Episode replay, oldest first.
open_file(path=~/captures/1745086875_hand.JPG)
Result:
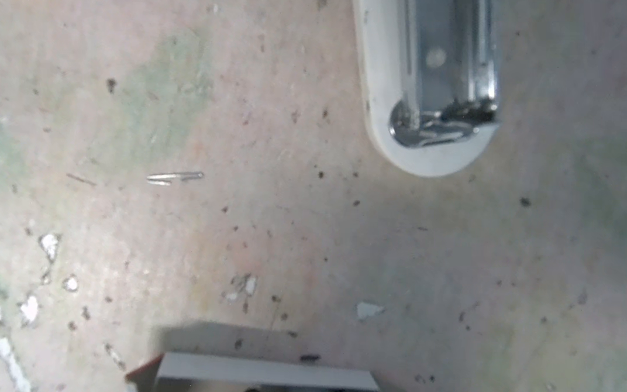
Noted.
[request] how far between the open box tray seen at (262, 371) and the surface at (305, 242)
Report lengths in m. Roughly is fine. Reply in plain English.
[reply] roughly 0.03 metres
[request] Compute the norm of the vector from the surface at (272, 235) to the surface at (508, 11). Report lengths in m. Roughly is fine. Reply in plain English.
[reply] Looks like 0.07 metres.
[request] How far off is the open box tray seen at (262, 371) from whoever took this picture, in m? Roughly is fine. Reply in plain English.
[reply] Around 0.10 metres.
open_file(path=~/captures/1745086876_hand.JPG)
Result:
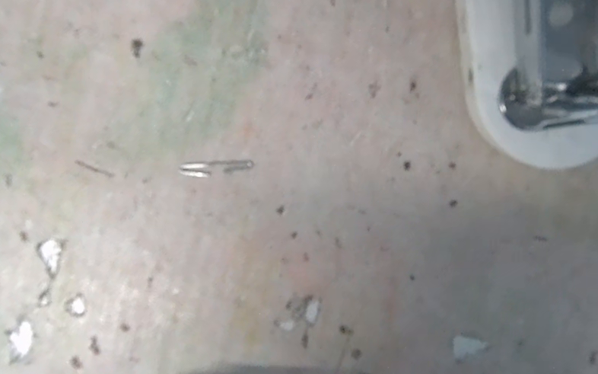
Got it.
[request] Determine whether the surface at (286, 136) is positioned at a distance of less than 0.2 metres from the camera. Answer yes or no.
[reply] yes
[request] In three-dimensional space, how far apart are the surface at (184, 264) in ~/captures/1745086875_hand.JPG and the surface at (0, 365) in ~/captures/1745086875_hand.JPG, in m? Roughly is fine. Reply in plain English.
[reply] They're about 0.05 metres apart.
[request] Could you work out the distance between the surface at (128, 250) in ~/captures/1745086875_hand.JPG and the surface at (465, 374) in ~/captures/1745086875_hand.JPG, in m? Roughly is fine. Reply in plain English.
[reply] Looks like 0.09 metres.
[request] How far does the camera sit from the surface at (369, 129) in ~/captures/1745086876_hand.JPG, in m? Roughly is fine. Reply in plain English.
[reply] Somewhere near 0.09 metres.
